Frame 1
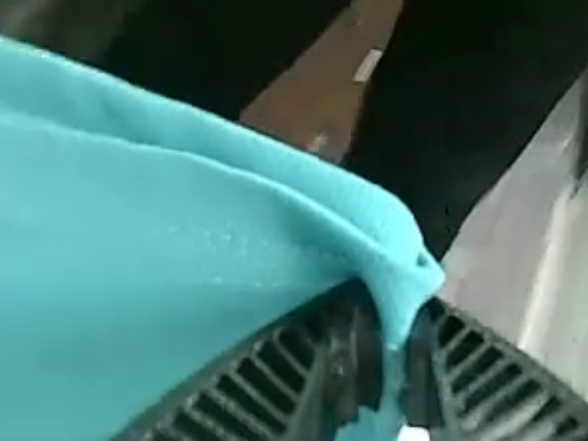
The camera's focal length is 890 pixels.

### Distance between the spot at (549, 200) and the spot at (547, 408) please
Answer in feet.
About 5.3 ft.

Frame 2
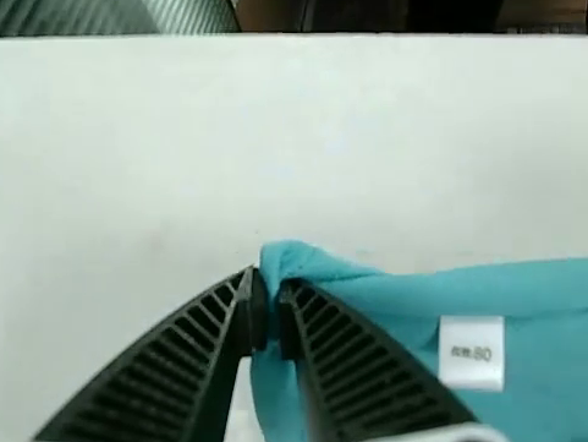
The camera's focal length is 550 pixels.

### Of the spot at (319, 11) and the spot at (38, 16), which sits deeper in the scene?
The farther one is the spot at (319, 11).

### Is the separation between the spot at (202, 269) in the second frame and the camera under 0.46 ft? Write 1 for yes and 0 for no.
0

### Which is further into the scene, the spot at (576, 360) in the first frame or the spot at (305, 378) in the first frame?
The spot at (576, 360) in the first frame lies farther out.

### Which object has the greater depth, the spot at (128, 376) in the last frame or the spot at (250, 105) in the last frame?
My answer is the spot at (250, 105) in the last frame.

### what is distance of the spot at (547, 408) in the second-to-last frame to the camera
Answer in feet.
0.3 ft from the camera.

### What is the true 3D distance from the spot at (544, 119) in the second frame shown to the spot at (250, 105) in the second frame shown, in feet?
Straight line: 0.6 ft.

